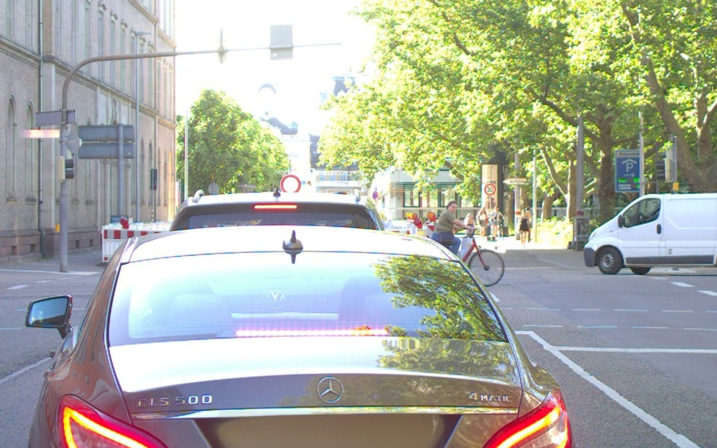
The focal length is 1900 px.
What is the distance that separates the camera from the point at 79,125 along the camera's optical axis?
5949cm

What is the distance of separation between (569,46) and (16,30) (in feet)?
75.4

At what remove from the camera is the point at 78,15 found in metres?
59.4

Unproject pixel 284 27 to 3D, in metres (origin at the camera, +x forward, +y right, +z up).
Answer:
(47.89, -1.85, 4.91)

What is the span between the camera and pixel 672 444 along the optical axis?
1239 centimetres

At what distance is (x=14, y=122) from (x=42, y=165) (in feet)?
13.9

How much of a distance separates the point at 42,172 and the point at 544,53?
19674 mm

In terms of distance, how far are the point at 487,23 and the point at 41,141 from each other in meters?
23.6

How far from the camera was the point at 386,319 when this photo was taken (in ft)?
22.1

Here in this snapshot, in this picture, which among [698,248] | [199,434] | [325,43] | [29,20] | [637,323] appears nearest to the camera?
[199,434]

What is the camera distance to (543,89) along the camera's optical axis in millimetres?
69208

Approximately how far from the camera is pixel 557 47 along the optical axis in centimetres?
6566

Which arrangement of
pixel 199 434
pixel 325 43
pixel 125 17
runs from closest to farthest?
1. pixel 199 434
2. pixel 325 43
3. pixel 125 17

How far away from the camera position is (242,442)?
5695 mm

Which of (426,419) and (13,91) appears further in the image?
(13,91)

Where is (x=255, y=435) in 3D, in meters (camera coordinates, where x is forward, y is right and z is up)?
(5.71, -0.31, -0.63)

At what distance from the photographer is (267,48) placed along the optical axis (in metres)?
47.8

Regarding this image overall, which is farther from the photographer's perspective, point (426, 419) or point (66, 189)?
point (66, 189)

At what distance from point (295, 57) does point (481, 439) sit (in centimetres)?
4256

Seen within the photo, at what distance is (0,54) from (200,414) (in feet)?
131

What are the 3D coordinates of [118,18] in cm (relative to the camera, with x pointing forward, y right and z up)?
(6912, -871, 739)

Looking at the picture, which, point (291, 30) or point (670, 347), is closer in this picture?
point (670, 347)

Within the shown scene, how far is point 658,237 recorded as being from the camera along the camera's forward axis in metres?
44.4
